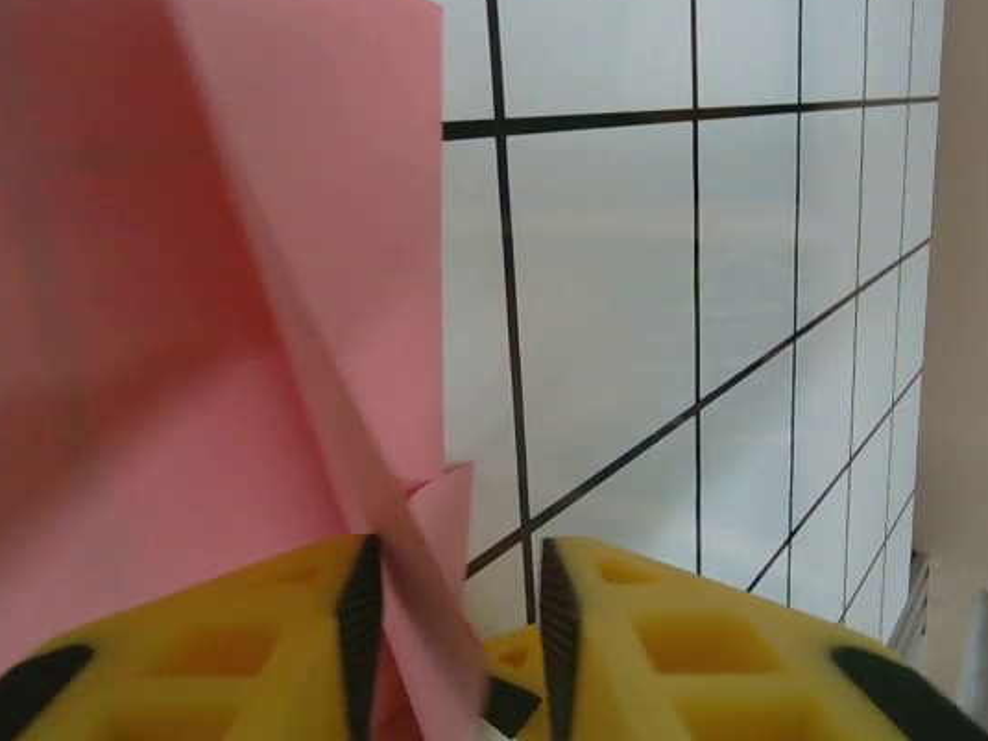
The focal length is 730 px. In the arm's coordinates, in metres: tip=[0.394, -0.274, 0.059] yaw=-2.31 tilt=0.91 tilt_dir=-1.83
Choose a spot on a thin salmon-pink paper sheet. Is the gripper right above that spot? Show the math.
Thin salmon-pink paper sheet: pixel (156, 361)
Where the gripper would land: (252, 485)
Error right in the image ≈ -0.016 m
Error up in the image ≈ 0.023 m
Image right, in the arm's axes = (cos(yaw), sin(yaw)) = (cos(-2.31), sin(-2.31)) = (-0.674, -0.739)
Image up, in the arm's axes = (-sin(yaw), cos(yaw)) = (0.739, -0.674)
Move = error right × image right + error up × image up = -0.016 × (-0.674, -0.739) + 0.023 × (0.739, -0.674) = (0.028, -0.004) m
Goal = tip + move = (0.394, -0.274) + (0.028, -0.004) = (0.422, -0.278) m
Length of the move = √(0.028² + (-0.004)²) = 0.028 m
Lined up (within 0.02 m)? 0.028 ≥ 0.02, so no
